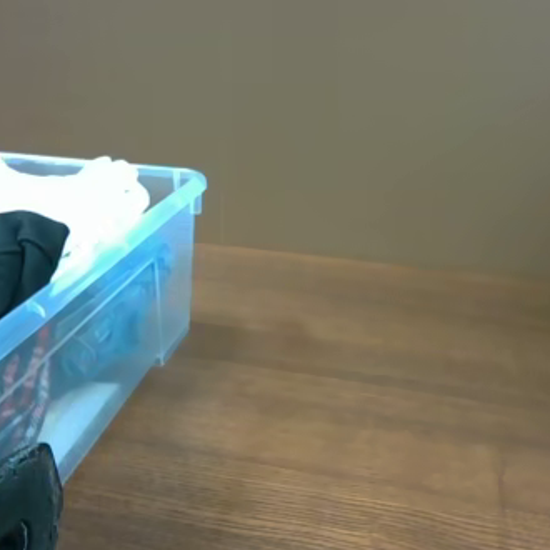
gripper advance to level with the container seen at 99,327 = 21.3 centimetres
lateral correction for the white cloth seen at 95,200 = Left
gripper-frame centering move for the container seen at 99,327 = Left: 14.4 centimetres / down: 9.4 centimetres
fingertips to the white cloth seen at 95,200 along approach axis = 31.2 centimetres
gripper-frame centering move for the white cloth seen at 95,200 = Left: 17.8 centimetres / down: 4.5 centimetres
